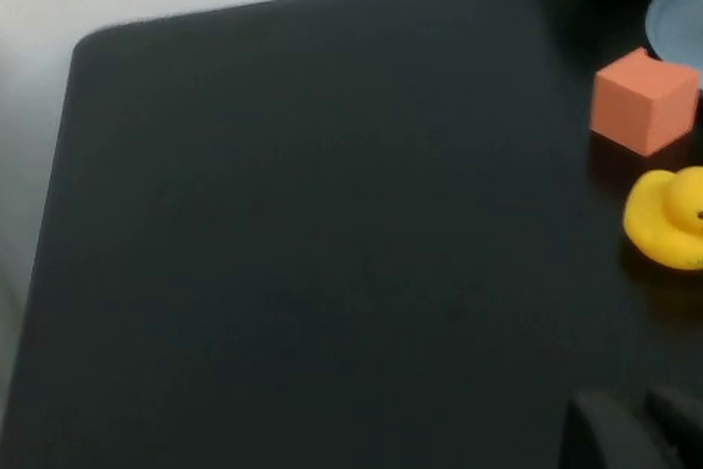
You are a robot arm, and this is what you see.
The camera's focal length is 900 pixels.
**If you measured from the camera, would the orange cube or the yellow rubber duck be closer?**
the yellow rubber duck

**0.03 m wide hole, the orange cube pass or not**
nope

